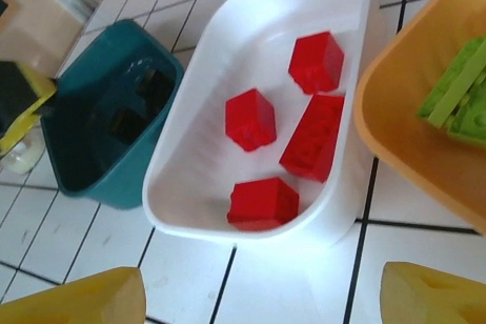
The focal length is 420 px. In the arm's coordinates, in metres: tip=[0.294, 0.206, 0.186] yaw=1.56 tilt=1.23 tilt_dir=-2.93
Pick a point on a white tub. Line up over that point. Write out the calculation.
White tub: at (262, 14)
Going straight down, the gripper lands: below the image
Gap right in the image ≈ -0.066 m
Gap up in the image ≈ 0.313 m
Image right, in the arm's axes = (cos(yaw), sin(yaw)) = (cos(1.56), sin(1.56)) = (0.011, 1.000)
Image up, in the arm's axes = (-sin(yaw), cos(yaw)) = (-1.000, 0.011)
Move = gap right × image right + gap up × image up = -0.066 × (0.011, 1.000) + 0.313 × (-1.000, 0.011) = (-0.314, -0.063) m
New position = tip + move = (0.294, 0.206) + (-0.314, -0.063) = (-0.020, 0.143) m
Length of the move = √((-0.314)² + (-0.063)²) = 0.320 m
Already lined up (within 0.02 m)? 0.320 ≥ 0.02, so no
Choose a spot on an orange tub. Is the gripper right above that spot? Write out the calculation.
Orange tub: at (409, 140)
Going straight down, the gripper lands: below the image
Gap right in the image ≈ 0.021 m
Gap up in the image ≈ 0.142 m
Image right, in the arm's axes = (cos(yaw), sin(yaw)) = (cos(1.56), sin(1.56)) = (0.011, 1.000)
Image up, in the arm's axes = (-sin(yaw), cos(yaw)) = (-1.000, 0.011)
Move = gap right × image right + gap up × image up = 0.021 × (0.011, 1.000) + 0.142 × (-1.000, 0.011) = (-0.142, 0.023) m
New position = tip + move = (0.294, 0.206) + (-0.142, 0.023) = (0.152, 0.229) m
Length of the move = √((-0.142)² + 0.023²) = 0.144 m
Lined up (within 0.02 m)? 0.144 ≥ 0.02, so no
